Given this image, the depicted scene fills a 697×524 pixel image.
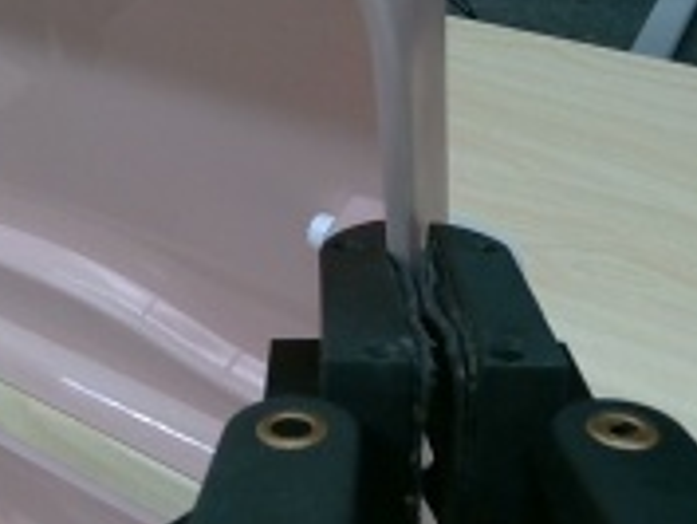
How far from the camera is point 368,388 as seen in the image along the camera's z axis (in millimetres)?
78

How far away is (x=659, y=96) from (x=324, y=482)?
18.02 inches

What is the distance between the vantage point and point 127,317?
22.0 cm

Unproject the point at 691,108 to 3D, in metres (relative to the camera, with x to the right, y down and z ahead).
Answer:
(0.186, -0.084, 0.465)

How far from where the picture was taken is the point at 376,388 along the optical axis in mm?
78

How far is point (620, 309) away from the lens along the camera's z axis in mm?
381

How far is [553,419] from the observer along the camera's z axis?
7.4 cm

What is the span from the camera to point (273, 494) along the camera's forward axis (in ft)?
0.20

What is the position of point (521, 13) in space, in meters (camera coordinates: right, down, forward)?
(0.327, -0.470, 1.611)

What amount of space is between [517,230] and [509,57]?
0.463 feet

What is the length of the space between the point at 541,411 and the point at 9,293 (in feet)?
0.62

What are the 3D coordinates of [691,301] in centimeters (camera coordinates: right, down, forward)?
(15.1, 1.7, 38.1)

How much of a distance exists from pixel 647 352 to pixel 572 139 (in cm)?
13.8

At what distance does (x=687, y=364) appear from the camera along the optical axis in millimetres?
360

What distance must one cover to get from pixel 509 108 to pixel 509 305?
40.6 centimetres

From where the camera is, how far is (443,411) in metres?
0.09

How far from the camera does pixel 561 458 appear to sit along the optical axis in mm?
69
